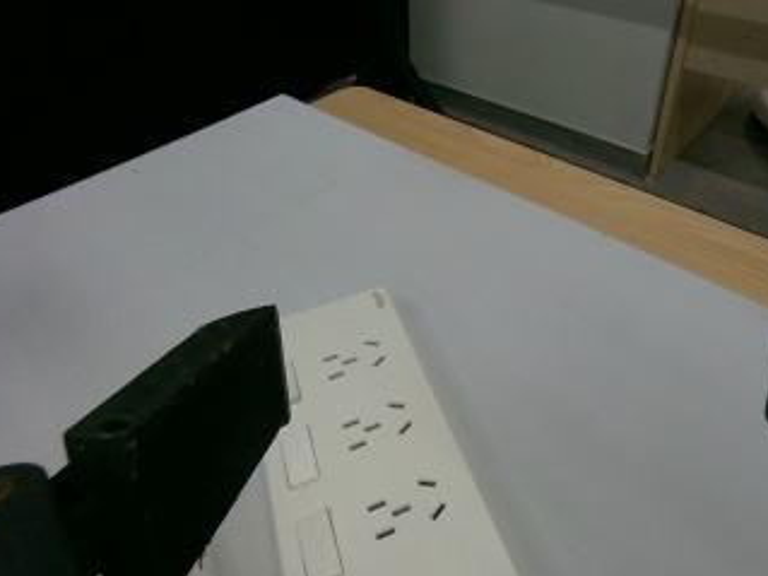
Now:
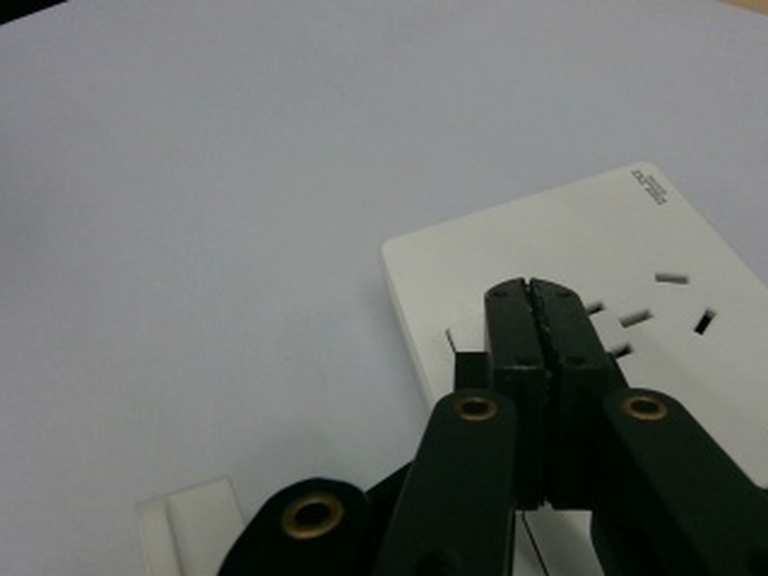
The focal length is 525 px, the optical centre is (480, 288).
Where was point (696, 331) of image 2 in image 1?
[373, 365]
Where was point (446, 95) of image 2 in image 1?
[308, 244]
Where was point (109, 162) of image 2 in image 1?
[105, 287]
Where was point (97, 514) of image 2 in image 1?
hidden
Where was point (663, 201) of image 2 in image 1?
[382, 307]
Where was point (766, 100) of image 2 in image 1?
[485, 244]
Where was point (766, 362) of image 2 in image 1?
[398, 378]
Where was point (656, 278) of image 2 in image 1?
[365, 343]
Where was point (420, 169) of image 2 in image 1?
[283, 289]
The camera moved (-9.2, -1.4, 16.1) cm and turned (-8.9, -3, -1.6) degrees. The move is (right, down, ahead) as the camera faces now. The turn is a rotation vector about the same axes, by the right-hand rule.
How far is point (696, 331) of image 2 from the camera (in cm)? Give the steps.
Match in image 1: (373, 365)
Lens distortion: small
With the camera's turn undone = (373, 365) rotated by (8.9, 3, 1.6) degrees = (401, 280)
Parallax in x = 401 − 696 = -295 px
Pixels from centre = 401 − 480 = -79 px
Depth = (focal length × move right − pixels from centre × move ahead) ÷ parallax = (525 × (-9.2) − (-79) × 16.1) ÷ (-295) = (-4830 − (-1271.9)) ÷ (-295) = -3558.1 ÷ (-295) = 12.1 cm
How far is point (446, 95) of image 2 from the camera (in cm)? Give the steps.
Match in image 1: (308, 244)
Lens distortion: small
With the camera's turn undone = (308, 244) rotated by (8.9, 3, 1.6) degrees = (336, 157)
Parallax in x = 336 − 446 = -110 px
Pixels from centre = 336 − 480 = -144 px
Depth = (focal length × move right − pixels from centre × move ahead) ÷ parallax = (525 × (-9.2) − (-144) × 16.1) ÷ (-110) = (-4830 − (-2318.4)) ÷ (-110) = -2511.6 ÷ (-110) = 22.8 cm
